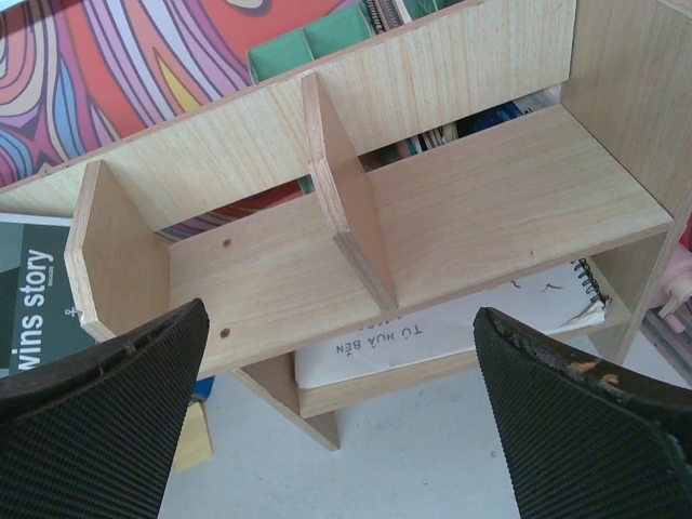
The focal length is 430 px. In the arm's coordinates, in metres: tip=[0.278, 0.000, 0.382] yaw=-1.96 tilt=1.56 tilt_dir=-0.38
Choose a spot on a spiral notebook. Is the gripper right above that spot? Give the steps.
Spiral notebook: at (454, 324)
Going straight down, the gripper lands at: (412, 431)
Offset right in the picture ≈ 0.030 m
Offset up in the picture ≈ 0.125 m
Picture right, in the arm's axes = (cos(yaw), sin(yaw)) = (cos(-1.96), sin(-1.96)) = (-0.379, -0.925)
Picture up, in the arm's axes = (-sin(yaw), cos(yaw)) = (0.925, -0.379)
Move = offset right × picture right + offset up × picture up = 0.030 × (-0.379, -0.925) + 0.125 × (0.925, -0.379) = (0.104, -0.075) m
Target = tip + move = (0.278, 0.000) + (0.104, -0.075) = (0.382, -0.075) m
Distance to move = √(0.104² + (-0.075)²) = 0.128 m
Lined up (within 0.02 m)? 0.128 ≥ 0.02, so no
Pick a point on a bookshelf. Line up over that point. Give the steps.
Bookshelf: at (454, 216)
Going straight down, the gripper lands at: (412, 431)
Offset right in the picture ≈ 0.047 m
Offset up in the picture ≈ 0.153 m
Picture right, in the arm's axes = (cos(yaw), sin(yaw)) = (cos(-1.96), sin(-1.96)) = (-0.379, -0.925)
Picture up, in the arm's axes = (-sin(yaw), cos(yaw)) = (0.925, -0.379)
Move = offset right × picture right + offset up × picture up = 0.047 × (-0.379, -0.925) + 0.153 × (0.925, -0.379) = (0.124, -0.101) m
Target = tip + move = (0.278, 0.000) + (0.124, -0.101) = (0.402, -0.101) m
Distance to move = √(0.124² + (-0.101)²) = 0.160 m
Lined up to begin with (within 0.02 m)? 0.160 ≥ 0.02, so no
